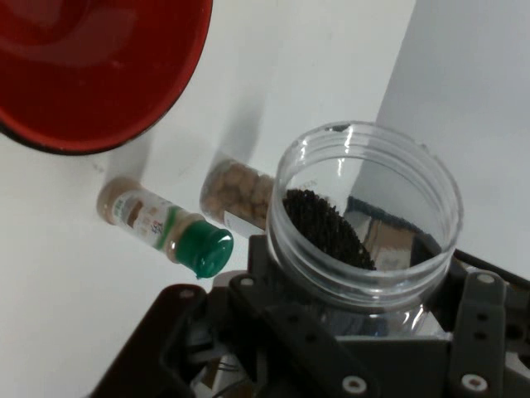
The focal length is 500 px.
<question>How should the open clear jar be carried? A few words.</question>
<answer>Upright, so nothing spills.</answer>
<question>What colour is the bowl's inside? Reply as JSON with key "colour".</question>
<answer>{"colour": "red"}</answer>
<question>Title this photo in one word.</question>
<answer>Containers</answer>
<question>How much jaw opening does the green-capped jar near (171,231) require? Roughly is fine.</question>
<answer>around 3 centimetres</answer>
